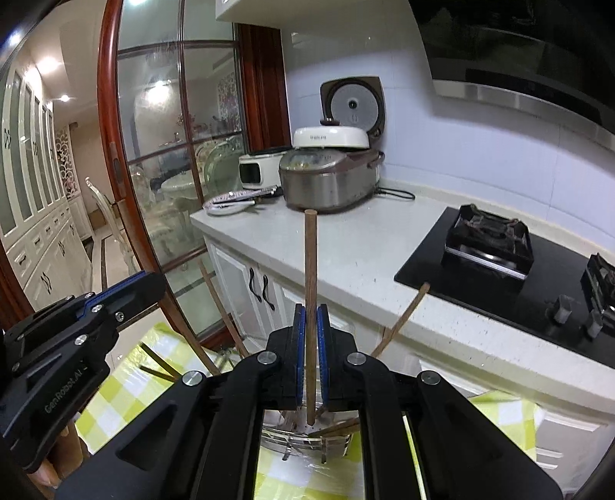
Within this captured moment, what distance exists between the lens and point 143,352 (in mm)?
390

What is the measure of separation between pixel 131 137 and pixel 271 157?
58.5 cm

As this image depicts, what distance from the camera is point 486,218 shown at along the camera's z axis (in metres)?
0.45

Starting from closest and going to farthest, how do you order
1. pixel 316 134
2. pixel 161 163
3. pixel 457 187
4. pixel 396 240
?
pixel 396 240
pixel 316 134
pixel 457 187
pixel 161 163

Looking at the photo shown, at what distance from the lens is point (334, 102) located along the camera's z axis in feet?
2.51

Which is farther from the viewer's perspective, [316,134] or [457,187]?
[457,187]

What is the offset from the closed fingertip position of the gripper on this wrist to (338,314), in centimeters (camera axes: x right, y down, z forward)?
(6.0, 9.0, 35.5)

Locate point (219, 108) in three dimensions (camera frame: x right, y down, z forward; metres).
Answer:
(-0.415, -0.675, 0.890)

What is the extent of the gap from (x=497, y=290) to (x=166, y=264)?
46.19 inches

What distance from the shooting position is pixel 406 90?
62.8cm

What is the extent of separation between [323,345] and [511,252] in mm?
478

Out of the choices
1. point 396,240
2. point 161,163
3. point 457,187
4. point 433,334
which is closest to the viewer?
point 433,334

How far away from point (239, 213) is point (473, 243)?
695 mm

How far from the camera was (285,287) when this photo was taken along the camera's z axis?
58.7 centimetres

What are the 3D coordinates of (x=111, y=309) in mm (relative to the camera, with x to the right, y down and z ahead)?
(-102, 29, 88)

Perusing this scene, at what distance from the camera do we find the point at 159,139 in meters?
0.74

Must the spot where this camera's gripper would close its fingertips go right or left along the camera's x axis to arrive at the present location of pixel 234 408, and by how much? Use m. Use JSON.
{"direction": "left", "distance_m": 0.022}

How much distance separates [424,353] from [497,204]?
1.949 ft

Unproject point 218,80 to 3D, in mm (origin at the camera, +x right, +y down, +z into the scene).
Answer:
(-422, -808, 823)

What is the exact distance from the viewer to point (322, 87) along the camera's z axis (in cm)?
74.4

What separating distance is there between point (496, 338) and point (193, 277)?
120.2 cm

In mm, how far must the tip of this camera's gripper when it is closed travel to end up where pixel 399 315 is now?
249

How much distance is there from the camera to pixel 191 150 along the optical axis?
86.7cm

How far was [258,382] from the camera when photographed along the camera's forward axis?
6.6 cm

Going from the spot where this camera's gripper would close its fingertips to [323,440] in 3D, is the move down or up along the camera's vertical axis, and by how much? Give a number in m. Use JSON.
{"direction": "down", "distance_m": 0.134}

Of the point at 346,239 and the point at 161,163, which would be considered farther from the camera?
the point at 161,163

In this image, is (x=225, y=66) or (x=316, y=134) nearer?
(x=316, y=134)
